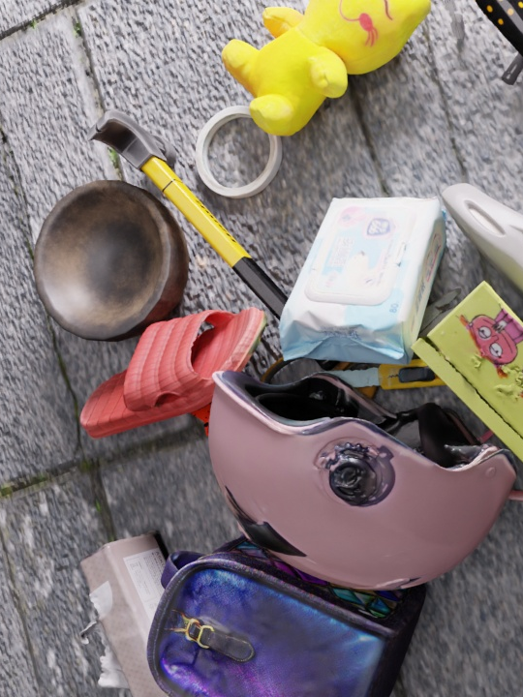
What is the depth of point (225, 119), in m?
0.897
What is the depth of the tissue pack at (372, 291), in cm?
78.5
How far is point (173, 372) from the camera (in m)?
0.822
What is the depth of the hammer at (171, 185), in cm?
83.8
